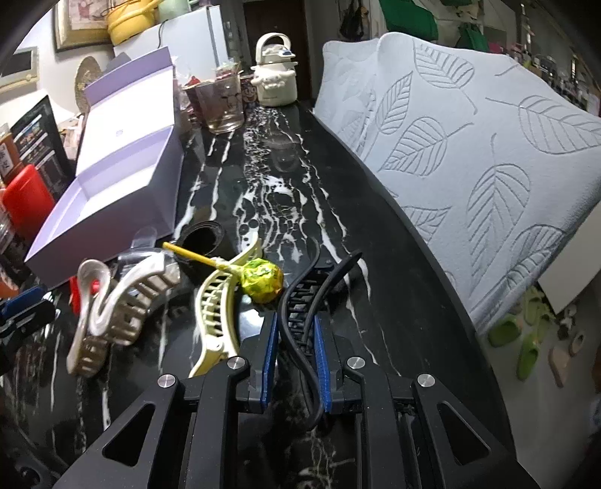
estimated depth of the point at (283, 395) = 11.1 cm
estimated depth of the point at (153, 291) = 13.9 cm
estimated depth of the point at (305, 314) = 12.4 cm
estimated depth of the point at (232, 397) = 6.2 cm
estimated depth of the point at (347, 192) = 22.2 cm
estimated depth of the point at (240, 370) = 7.3 cm
